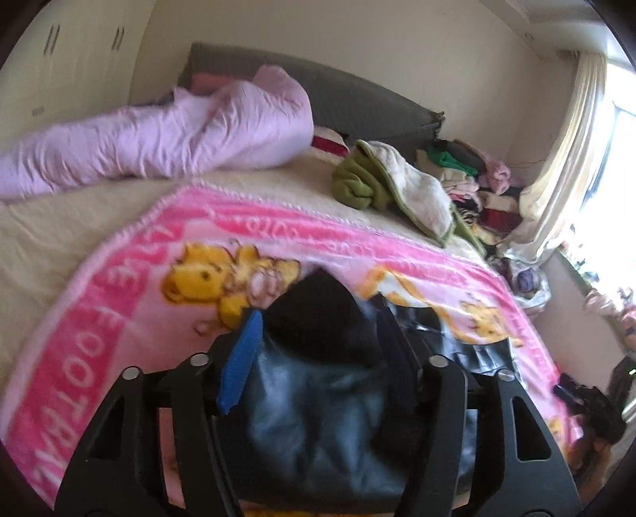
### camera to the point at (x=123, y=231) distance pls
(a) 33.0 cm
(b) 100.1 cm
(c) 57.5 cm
(a) 33.0 cm

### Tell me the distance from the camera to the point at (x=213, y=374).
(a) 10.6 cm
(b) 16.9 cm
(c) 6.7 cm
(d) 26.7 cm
(c) 6.7 cm

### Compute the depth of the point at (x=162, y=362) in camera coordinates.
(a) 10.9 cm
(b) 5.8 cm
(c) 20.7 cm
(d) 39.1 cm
(c) 20.7 cm

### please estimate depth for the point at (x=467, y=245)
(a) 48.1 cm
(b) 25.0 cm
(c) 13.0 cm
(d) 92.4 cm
(d) 92.4 cm

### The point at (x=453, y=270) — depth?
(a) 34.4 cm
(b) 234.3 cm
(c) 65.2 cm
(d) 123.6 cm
(c) 65.2 cm

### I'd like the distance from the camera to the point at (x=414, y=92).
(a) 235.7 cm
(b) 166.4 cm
(b) 166.4 cm

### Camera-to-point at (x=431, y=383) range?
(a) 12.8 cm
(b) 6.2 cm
(b) 6.2 cm

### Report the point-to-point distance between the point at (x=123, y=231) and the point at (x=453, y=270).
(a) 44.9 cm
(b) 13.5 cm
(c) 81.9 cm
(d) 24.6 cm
(c) 81.9 cm

